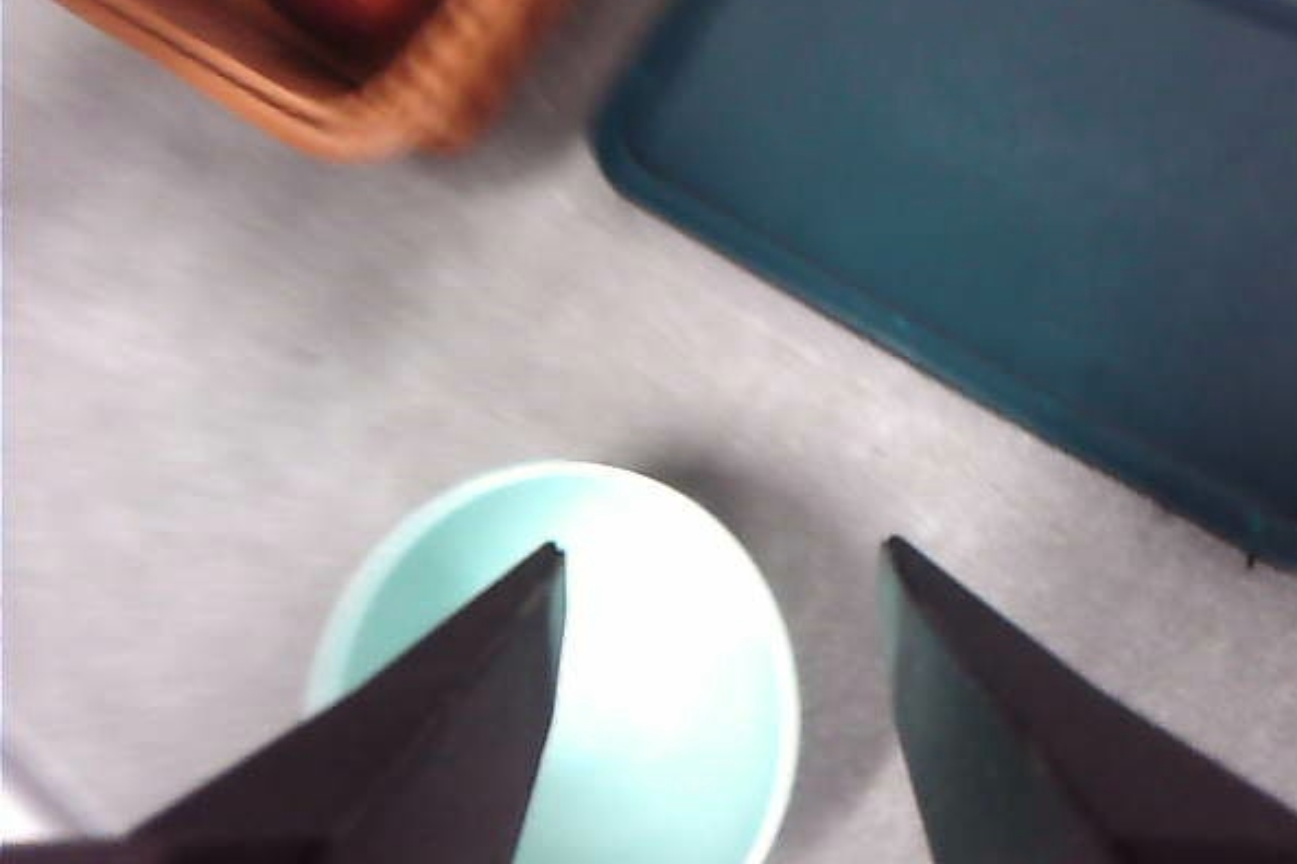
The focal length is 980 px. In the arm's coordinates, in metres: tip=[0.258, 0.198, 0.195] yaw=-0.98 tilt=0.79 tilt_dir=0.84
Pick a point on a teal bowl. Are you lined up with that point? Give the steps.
Teal bowl: at (668, 764)
Going straight down, the gripper lands at: (861, 667)
Gap right in the image ≈ -0.056 m
Gap up in the image ≈ -0.025 m
Image right, in the arm's axes = (cos(yaw), sin(yaw)) = (cos(-0.98), sin(-0.98)) = (0.557, -0.830)
Image up, in the arm's axes = (-sin(yaw), cos(yaw)) = (0.830, 0.557)
Move = gap right × image right + gap up × image up = -0.056 × (0.557, -0.830) + (-0.025) × (0.830, 0.557) = (-0.052, 0.033) m
Goal = tip + move = (0.258, 0.198) + (-0.052, 0.033) = (0.206, 0.231) m
Length of the move = √((-0.052)² + 0.033²) = 0.062 m
Lined up (within 0.02 m)? 0.062 ≥ 0.02, so no
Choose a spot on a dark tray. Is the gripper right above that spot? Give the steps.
Dark tray: at (1081, 165)
Going straight down, the gripper lands at: (861, 667)
Gap right in the image ≈ 0.076 m
Gap up in the image ≈ 0.148 m
Image right, in the arm's axes = (cos(yaw), sin(yaw)) = (cos(-0.98), sin(-0.98)) = (0.557, -0.830)
Image up, in the arm's axes = (-sin(yaw), cos(yaw)) = (0.830, 0.557)
Move = gap right × image right + gap up × image up = 0.076 × (0.557, -0.830) + 0.148 × (0.830, 0.557) = (0.165, 0.019) m
Goal = tip + move = (0.258, 0.198) + (0.165, 0.019) = (0.423, 0.217) m
Length of the move = √(0.165² + 0.019²) = 0.166 m
Lined up (within 0.02 m)? 0.166 ≥ 0.02, so no
